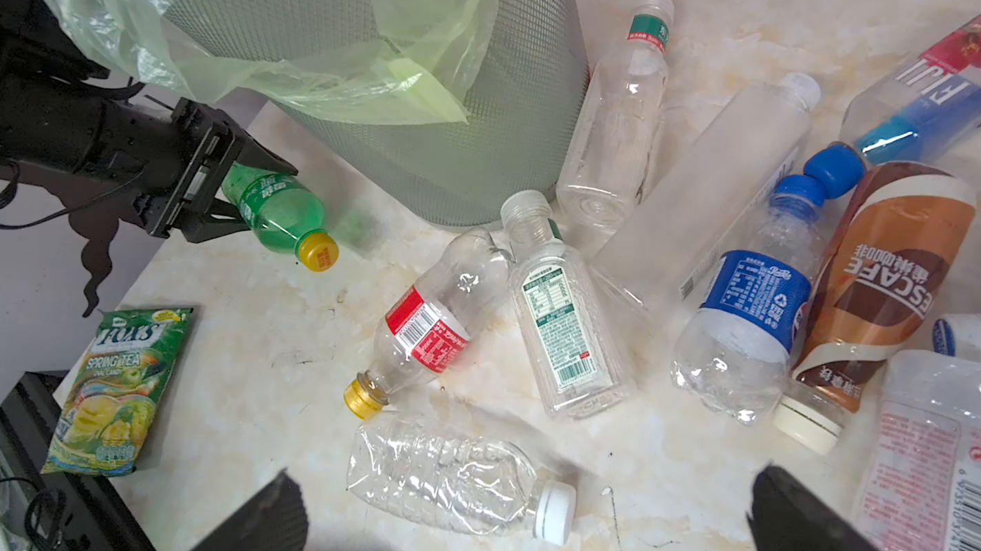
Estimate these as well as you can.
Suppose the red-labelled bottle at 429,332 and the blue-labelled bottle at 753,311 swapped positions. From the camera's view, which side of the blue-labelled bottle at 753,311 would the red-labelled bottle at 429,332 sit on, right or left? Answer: Right.
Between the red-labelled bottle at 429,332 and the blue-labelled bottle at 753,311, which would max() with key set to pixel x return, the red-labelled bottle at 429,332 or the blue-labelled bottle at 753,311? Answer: The blue-labelled bottle.
